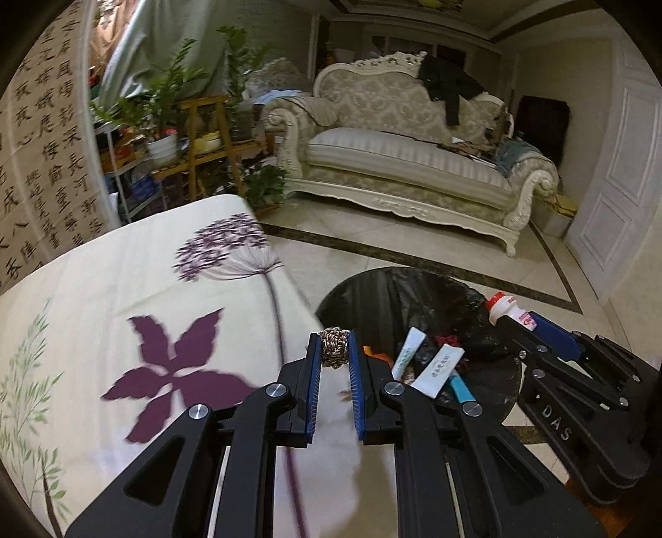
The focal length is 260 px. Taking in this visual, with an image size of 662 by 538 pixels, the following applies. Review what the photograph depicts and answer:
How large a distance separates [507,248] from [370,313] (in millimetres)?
1511

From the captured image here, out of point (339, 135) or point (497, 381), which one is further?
point (339, 135)

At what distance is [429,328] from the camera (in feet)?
1.189

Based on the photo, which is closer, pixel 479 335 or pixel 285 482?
pixel 285 482

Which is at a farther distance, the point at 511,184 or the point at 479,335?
the point at 511,184

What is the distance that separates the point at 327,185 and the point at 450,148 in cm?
82.3

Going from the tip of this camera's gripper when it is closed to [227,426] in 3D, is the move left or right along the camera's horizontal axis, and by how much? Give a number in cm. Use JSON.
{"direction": "left", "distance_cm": 3.3}

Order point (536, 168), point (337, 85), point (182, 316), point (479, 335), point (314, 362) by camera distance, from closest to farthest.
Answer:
1. point (314, 362)
2. point (182, 316)
3. point (479, 335)
4. point (536, 168)
5. point (337, 85)

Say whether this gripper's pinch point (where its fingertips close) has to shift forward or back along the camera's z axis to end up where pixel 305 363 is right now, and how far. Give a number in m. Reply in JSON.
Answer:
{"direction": "back", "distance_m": 0.035}

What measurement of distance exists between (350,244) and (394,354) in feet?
3.394

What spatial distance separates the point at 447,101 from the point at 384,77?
0.510 m

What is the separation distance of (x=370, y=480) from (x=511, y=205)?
161.1cm

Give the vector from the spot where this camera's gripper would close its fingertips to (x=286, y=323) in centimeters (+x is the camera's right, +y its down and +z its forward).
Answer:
(-3.6, 0.0, 5.9)

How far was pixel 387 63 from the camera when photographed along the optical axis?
4.777 ft

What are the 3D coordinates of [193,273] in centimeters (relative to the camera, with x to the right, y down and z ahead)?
(-13.8, -0.5, 22.1)

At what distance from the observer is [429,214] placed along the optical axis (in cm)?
141.7

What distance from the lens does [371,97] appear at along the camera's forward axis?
1556 mm

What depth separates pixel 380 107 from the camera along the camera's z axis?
1.578 metres

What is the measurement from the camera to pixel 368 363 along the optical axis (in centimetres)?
9.6

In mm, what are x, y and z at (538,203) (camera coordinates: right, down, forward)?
(1997, -731, 1809)

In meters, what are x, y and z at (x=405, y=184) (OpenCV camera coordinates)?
(0.409, -0.534, 1.346)

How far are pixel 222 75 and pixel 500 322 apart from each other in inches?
68.77

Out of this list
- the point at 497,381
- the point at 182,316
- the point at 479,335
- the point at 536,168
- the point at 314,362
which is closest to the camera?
the point at 314,362

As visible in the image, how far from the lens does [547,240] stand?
1.701 metres

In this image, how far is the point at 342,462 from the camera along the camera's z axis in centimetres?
11.9

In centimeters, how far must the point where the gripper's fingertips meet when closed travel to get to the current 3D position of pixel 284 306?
8.3

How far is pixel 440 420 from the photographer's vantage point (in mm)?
66
